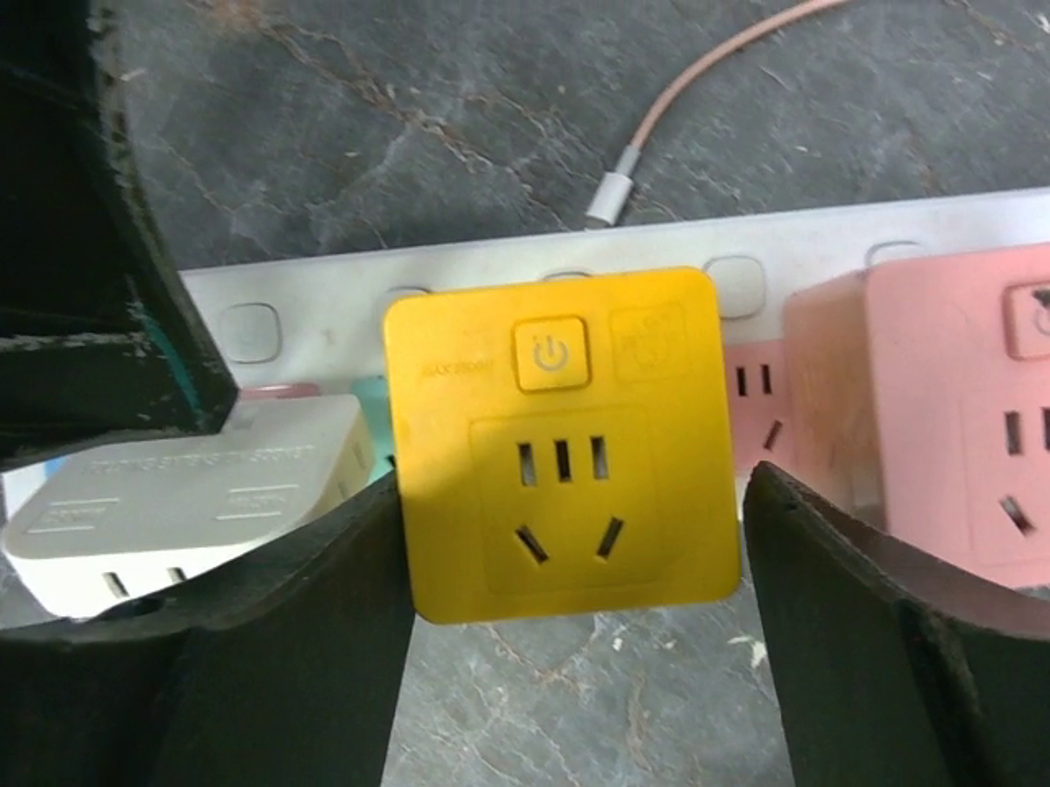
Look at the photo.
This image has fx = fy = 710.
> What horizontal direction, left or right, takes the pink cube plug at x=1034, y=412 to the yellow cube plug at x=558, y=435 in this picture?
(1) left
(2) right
1
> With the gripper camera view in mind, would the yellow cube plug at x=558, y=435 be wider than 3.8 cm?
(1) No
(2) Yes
2
